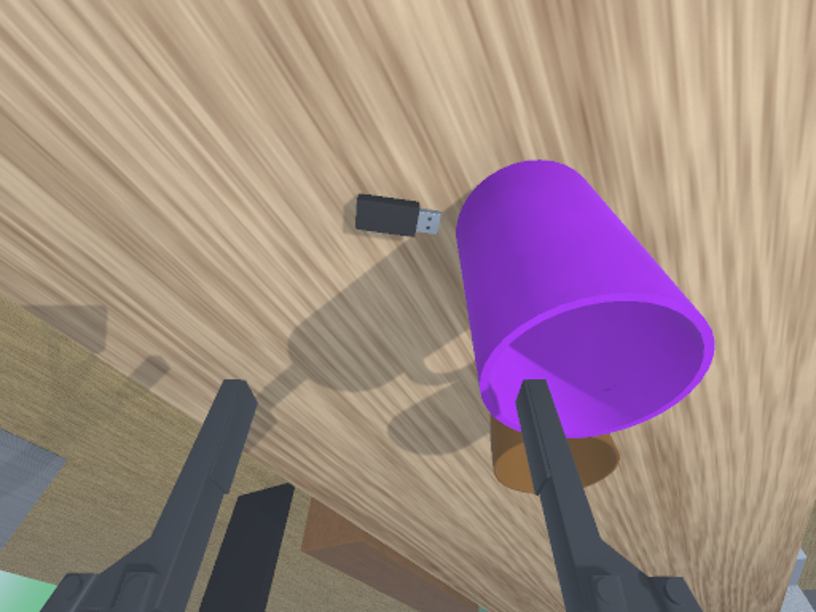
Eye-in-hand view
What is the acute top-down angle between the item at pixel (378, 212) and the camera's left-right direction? 8°
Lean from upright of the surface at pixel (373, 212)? 90°
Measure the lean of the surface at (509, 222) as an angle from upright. 0°
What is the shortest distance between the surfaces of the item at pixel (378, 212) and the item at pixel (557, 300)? 0.010 m
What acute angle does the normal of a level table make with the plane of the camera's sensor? 50°
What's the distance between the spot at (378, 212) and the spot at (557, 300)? 0.115 m
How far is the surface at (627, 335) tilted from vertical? 0°
